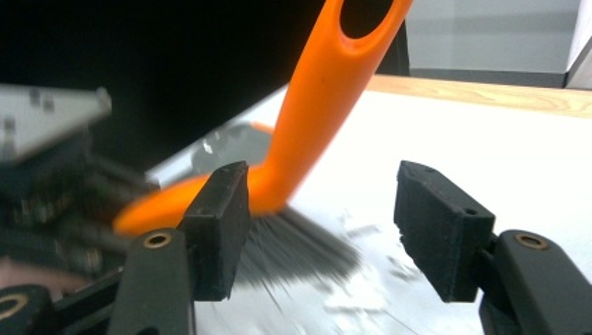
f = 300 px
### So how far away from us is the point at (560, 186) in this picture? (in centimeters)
26.1 cm

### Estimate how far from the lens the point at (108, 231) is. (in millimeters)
186 mm

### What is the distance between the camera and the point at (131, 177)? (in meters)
0.206 m

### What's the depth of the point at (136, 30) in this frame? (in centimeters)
80.1 cm

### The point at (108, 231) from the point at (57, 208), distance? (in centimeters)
3.0 cm

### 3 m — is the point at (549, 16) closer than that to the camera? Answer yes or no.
Yes

